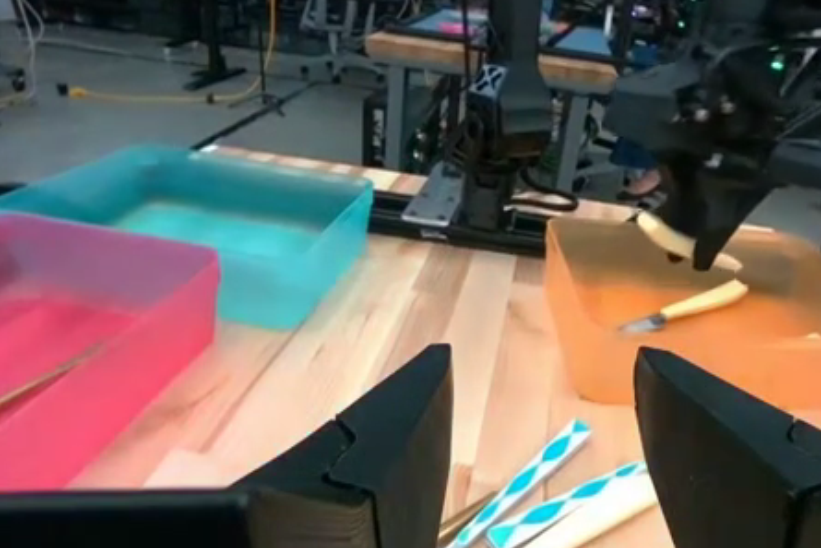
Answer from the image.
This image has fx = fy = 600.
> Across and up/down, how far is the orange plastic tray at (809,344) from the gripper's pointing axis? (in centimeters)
The gripper should go 20.9cm right and 13.4cm down.
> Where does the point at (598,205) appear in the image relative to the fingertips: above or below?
In the image, the point at (598,205) is above the fingertips.
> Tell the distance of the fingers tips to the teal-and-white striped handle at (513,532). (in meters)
It measures 0.233m.
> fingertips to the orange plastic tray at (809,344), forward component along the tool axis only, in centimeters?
About 27.2cm along the axis.
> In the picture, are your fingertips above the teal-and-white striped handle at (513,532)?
Yes.
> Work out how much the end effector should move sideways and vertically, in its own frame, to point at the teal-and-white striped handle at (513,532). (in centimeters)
Move the gripper 0.2cm right and 18.0cm down.
